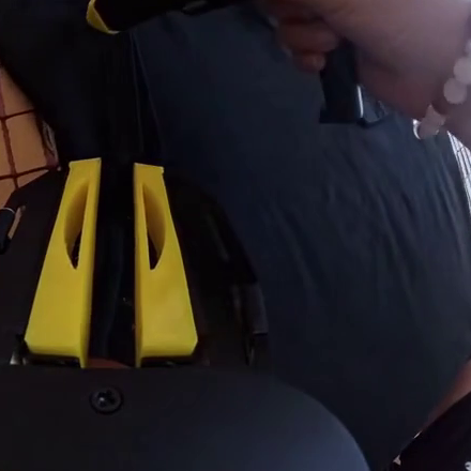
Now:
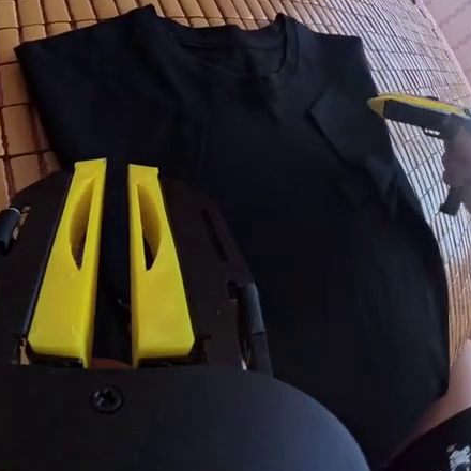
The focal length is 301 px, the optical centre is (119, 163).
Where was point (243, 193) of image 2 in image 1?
[244, 96]
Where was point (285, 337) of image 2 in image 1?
[305, 256]
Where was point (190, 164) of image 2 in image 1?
[183, 65]
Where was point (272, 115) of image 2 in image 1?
[270, 26]
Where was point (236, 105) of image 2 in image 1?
[230, 16]
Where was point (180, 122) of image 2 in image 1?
[171, 28]
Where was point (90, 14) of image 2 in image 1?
out of view
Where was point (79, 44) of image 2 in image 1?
out of view
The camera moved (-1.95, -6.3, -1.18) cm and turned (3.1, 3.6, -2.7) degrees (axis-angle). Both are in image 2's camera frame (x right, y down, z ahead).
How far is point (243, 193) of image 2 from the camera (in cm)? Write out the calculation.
Match in image 1: (244, 96)
Lens distortion: too large to triangulate
Estimated depth: about 25.0 cm
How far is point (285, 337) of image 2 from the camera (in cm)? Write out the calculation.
Match in image 1: (305, 256)
Lens distortion: too large to triangulate
Estimated depth: about 21.3 cm
